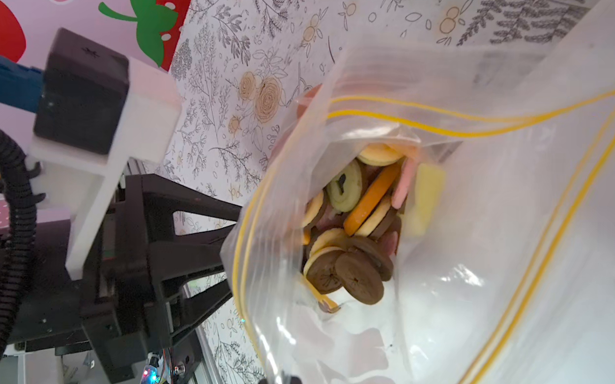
Which has the larger distance to the camera, the cookies near 353,234 or point 49,184? Answer in JSON.
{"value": "cookies near 353,234"}
Camera distance of point 391,189 in cm? Roughly is fine. Answer in JSON.
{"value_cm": 18}
How far does point 267,68 lie from the point of view of this shot in cm? Roughly is fine. Answer in JSON.
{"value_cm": 32}
How far does point 404,261 lie from the point of view of this shot in cm? Roughly is fine. Answer in JSON.
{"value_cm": 20}
What distance separates point 405,160 from the camera in cm? Roughly is fine. Answer in JSON.
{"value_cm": 18}
So how far is point 267,68 from the cookies near 353,234 in cm? Roughly is fine. Answer in JSON.
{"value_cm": 20}
